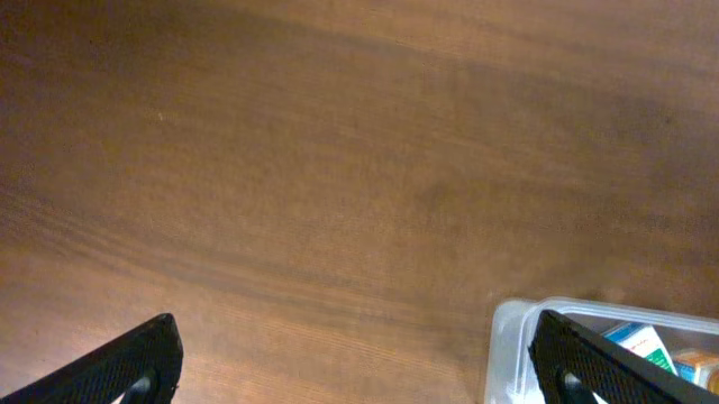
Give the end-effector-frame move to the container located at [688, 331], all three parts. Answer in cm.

28.9 to the right, then 16.9 down, then 16.6 forward

